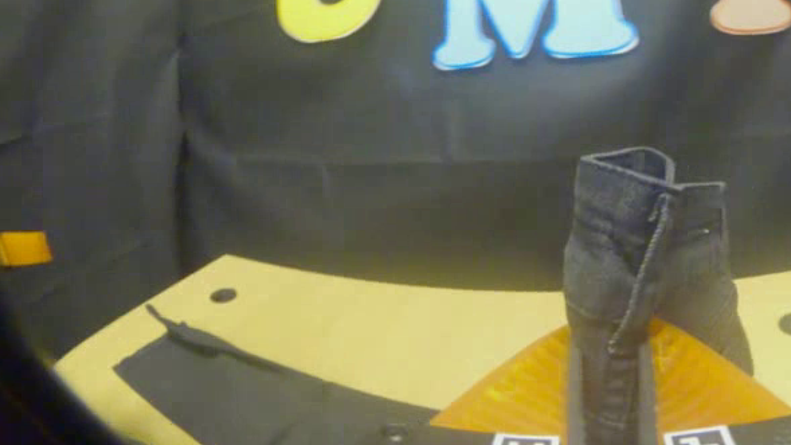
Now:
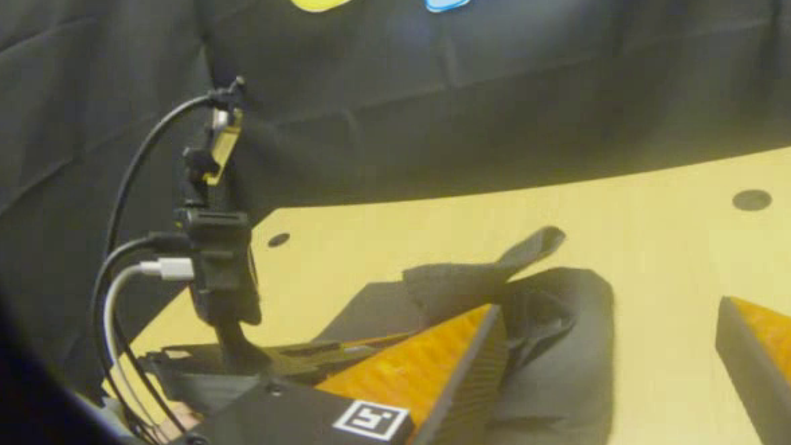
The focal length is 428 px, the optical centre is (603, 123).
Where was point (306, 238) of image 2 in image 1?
[257, 301]
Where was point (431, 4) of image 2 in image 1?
[441, 60]
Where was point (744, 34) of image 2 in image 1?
[789, 138]
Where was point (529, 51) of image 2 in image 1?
[548, 133]
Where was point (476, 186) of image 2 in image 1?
[459, 275]
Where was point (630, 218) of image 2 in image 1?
hidden
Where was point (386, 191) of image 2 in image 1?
[352, 263]
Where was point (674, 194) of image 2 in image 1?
hidden
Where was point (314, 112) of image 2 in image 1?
[284, 157]
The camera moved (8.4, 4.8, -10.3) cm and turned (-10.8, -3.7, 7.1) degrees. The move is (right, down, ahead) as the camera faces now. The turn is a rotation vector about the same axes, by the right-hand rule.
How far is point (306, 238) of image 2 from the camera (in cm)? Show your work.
In image 1: (257, 301)
Lens distortion: too large to triangulate
Estimated depth ~ 58.6 cm
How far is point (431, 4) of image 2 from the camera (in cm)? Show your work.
In image 1: (441, 60)
Lens distortion: too large to triangulate
Estimated depth ~ 72.6 cm
